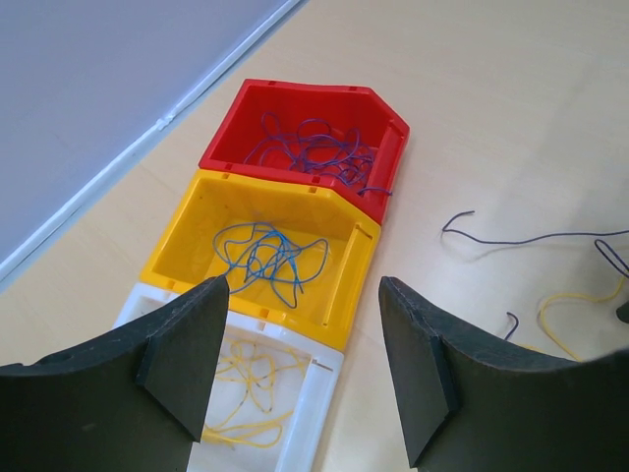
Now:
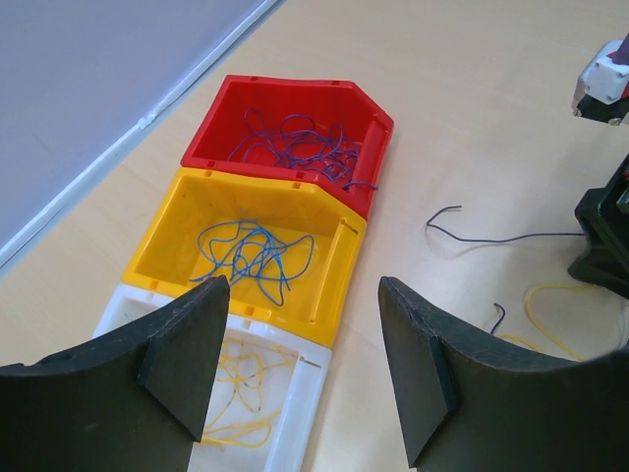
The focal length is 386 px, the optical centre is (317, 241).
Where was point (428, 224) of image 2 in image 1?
[445, 229]
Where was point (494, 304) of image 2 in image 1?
[508, 313]
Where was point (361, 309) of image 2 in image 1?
[373, 313]
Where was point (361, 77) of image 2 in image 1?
[378, 83]
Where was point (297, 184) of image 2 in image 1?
[313, 188]
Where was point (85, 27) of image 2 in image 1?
[108, 30]
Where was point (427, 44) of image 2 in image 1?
[444, 51]
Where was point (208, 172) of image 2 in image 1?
[226, 175]
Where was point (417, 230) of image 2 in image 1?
[431, 236]
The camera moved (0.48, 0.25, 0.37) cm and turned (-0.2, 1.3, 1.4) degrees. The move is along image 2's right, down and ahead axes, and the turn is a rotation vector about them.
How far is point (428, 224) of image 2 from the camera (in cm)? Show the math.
Same point in image 1: (445, 229)
Lens distortion: small
With the camera's turn undone = (445, 229) rotated by (0.2, -1.3, -1.4) degrees = (435, 225)
Parallax in x = 435 - 428 = 7 px, too small to triangulate
Depth ≈ 37.4 cm
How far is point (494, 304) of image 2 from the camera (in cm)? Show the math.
Same point in image 1: (508, 313)
Lens distortion: small
With the camera's turn undone = (508, 313) rotated by (0.2, -1.3, -1.4) degrees = (499, 306)
Parallax in x = 499 - 494 = 5 px, too small to triangulate
Depth ≈ 33.0 cm
